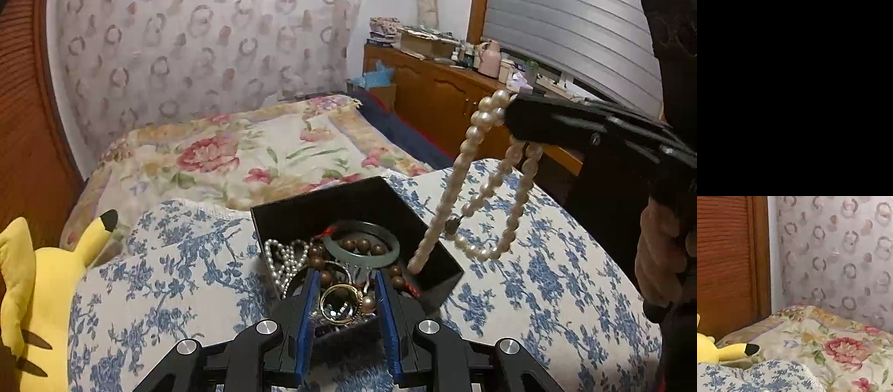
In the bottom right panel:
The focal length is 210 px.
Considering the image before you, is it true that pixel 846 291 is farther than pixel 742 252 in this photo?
Yes

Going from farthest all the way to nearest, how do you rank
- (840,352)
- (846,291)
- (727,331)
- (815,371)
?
1. (846,291)
2. (727,331)
3. (840,352)
4. (815,371)

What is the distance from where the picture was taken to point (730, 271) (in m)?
1.186

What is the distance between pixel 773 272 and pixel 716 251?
52.92 inches

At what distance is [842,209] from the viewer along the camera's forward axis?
6.316ft

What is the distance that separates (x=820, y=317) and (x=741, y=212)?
83.5cm

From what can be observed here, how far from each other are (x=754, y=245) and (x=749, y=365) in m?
0.792

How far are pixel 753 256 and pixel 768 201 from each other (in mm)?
1210

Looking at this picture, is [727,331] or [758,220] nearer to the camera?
[727,331]

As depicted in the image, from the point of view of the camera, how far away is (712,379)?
390 millimetres

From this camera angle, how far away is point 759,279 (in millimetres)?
1469

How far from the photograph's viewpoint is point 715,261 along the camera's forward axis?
42.42 inches

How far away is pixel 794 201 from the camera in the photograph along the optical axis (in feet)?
6.983

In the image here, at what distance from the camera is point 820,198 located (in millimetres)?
1997

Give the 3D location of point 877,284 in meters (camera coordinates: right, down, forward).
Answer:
(0.778, -0.120, 1.917)

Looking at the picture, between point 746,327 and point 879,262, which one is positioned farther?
point 879,262

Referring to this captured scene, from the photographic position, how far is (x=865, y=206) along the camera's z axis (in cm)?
181.4

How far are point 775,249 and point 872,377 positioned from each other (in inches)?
71.15

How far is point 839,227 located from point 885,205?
0.516 m

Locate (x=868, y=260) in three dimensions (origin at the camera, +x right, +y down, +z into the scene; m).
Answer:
(0.685, -0.343, 1.919)

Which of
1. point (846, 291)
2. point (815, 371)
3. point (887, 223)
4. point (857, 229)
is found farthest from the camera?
point (846, 291)

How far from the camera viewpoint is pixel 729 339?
1046 millimetres

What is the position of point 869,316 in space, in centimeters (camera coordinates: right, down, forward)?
(74.0, 19.2, 201.2)
